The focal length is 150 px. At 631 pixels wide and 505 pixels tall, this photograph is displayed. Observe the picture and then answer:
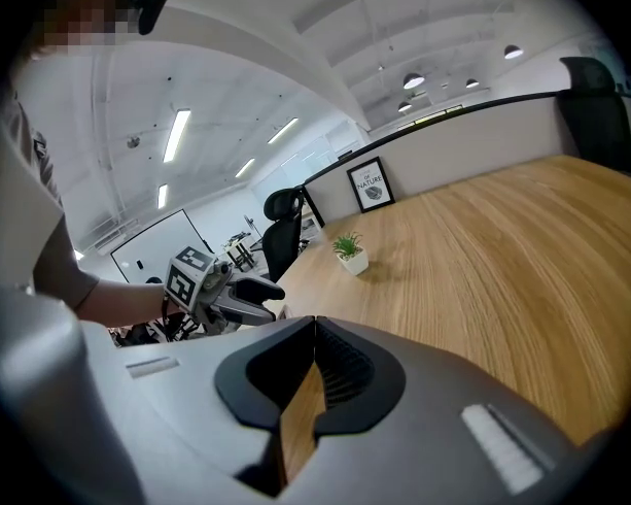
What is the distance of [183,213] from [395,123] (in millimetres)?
7318

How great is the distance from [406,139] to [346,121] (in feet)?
16.241

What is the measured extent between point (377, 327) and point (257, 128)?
5.811m

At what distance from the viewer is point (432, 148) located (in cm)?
43.4

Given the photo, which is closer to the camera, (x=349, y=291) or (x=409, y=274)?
(x=409, y=274)

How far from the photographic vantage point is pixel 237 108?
2.659m

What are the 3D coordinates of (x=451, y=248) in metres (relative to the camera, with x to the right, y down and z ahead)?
(0.255, -0.004, 0.236)

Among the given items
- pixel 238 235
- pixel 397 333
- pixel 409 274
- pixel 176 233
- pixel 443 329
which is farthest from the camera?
pixel 238 235

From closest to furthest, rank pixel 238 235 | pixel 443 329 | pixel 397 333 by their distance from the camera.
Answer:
pixel 443 329
pixel 397 333
pixel 238 235

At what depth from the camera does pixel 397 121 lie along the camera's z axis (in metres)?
4.482

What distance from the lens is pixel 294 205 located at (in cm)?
83.4

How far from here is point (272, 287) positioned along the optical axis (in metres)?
0.297

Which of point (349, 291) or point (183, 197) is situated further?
point (183, 197)

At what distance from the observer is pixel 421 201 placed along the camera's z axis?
46.5cm

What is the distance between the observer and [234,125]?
321.0 cm

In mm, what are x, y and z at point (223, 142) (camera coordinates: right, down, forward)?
(-2811, -3300, 3707)

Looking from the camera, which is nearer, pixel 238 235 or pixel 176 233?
pixel 176 233

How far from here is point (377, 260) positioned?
0.339m

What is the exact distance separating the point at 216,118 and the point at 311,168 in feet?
10.582

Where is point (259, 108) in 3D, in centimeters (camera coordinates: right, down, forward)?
(-150.7, -380.5, 307.7)

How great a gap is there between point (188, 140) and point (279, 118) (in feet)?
9.139

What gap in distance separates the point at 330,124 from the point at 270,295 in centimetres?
546.4

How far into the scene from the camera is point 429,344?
14.3 centimetres
